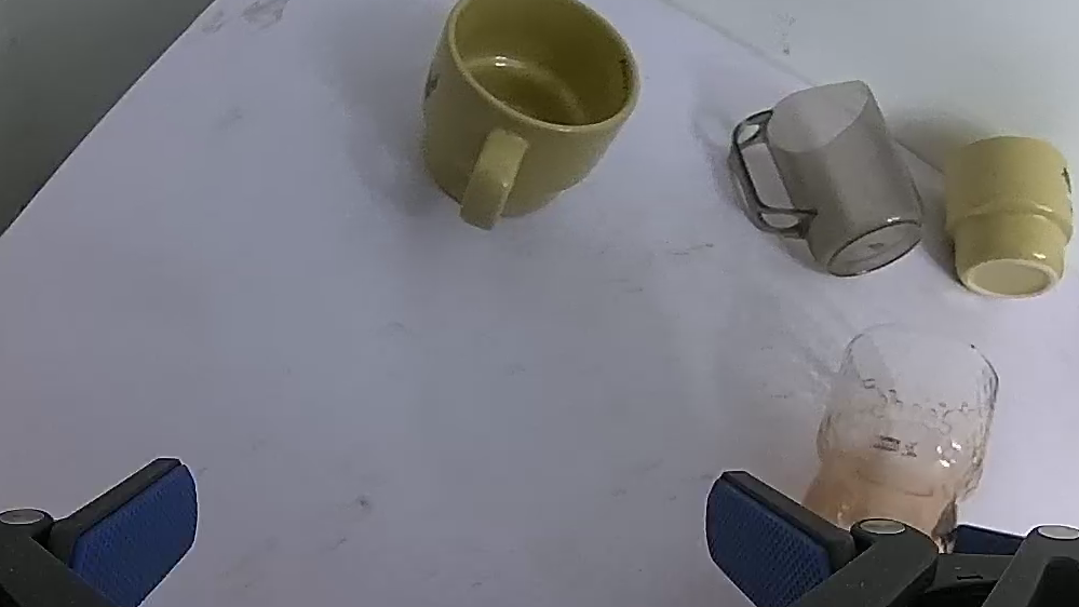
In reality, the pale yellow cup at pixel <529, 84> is 80 mm wide.
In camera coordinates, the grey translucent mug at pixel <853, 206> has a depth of 380 mm.
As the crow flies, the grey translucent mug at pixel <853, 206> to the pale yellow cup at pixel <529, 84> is 177 mm.
